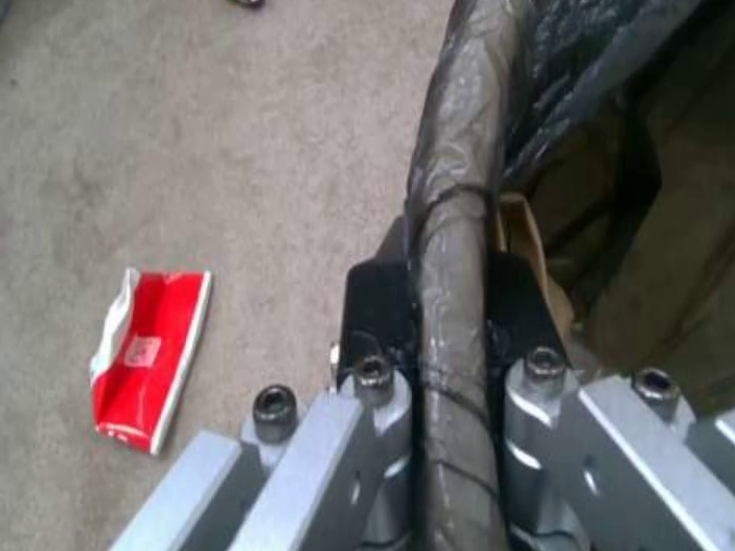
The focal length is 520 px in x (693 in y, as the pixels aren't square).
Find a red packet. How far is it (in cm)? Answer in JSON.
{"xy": [140, 362], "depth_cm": 50.6}
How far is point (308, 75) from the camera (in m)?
0.759
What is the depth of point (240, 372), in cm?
52.5
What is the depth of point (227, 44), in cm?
79.4
